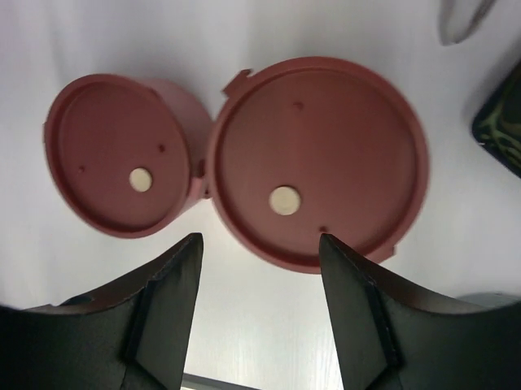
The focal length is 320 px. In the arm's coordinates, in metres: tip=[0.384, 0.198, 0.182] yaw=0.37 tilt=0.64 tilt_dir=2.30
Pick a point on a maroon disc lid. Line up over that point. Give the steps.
Maroon disc lid: at (319, 148)
Spot straight below the gripper: (290, 195)
Error right in the image ~ 0.018 m
Error up in the image ~ 0.034 m
Image right, in the arm's axes = (cos(yaw), sin(yaw)) = (cos(0.37), sin(0.37)) = (0.932, 0.362)
Image up, in the arm's axes = (-sin(yaw), cos(yaw)) = (-0.362, 0.932)
Move = error right * image right + error up * image up = 0.018 * (0.932, 0.362) + 0.034 * (-0.362, 0.932) = (0.004, 0.038) m
Goal = tip + move = (0.384, 0.198) + (0.004, 0.038) = (0.388, 0.236) m
Distance to move = sqrt(0.004**2 + 0.038**2) = 0.038 m
Already lined up (within 0.02 m)? 0.038 >= 0.02, so no
